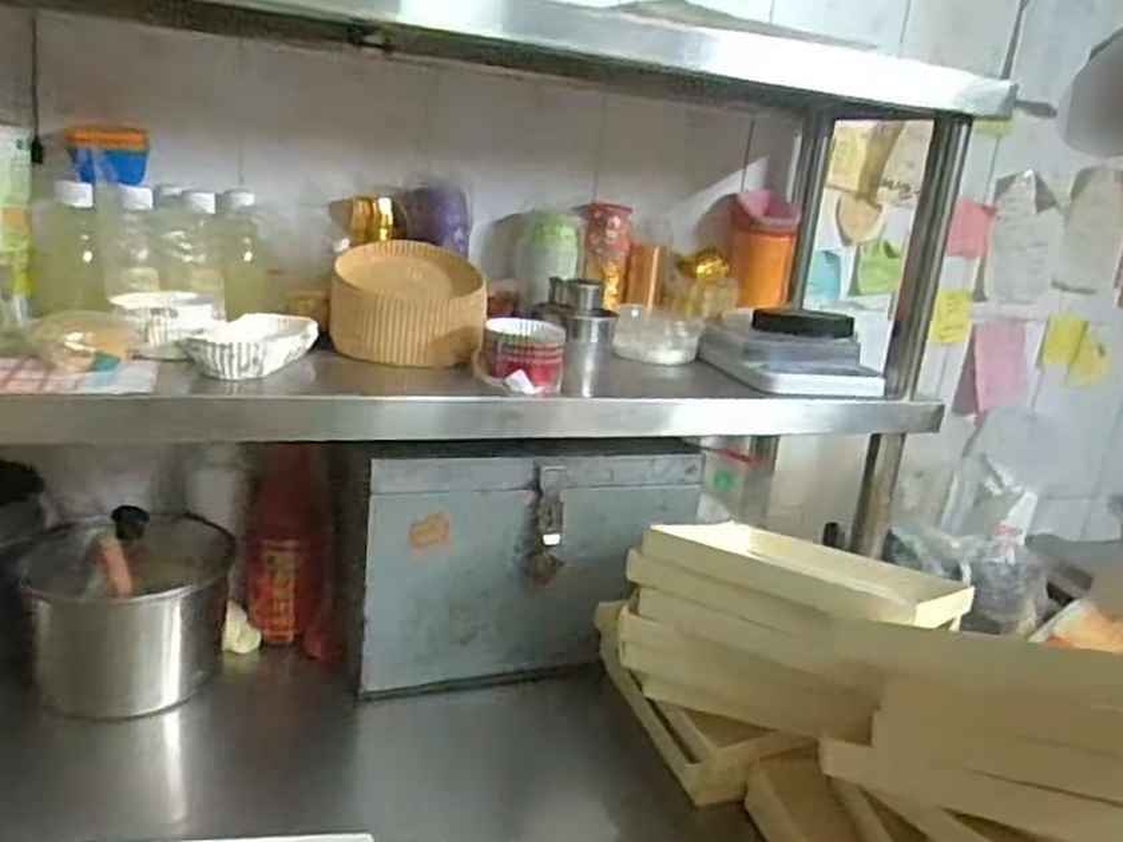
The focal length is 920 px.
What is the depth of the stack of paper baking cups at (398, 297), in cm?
91.3
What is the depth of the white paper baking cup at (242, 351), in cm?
81.5
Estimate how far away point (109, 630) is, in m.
0.849
